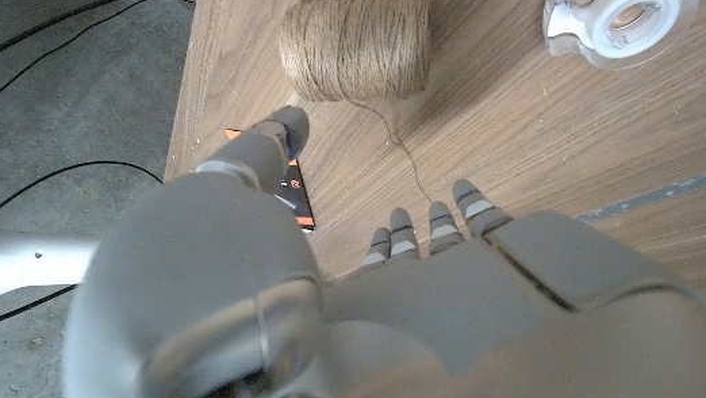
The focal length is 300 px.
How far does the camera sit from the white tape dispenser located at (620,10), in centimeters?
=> Approx. 18.6 cm.
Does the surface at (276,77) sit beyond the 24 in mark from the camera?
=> Nope.
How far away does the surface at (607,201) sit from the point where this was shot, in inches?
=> Approx. 13.3 in.
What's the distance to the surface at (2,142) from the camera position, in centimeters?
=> Approx. 79.1 cm.
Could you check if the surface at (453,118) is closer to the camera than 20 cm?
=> Nope.
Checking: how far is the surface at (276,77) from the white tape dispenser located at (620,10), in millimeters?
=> Approx. 278 mm.
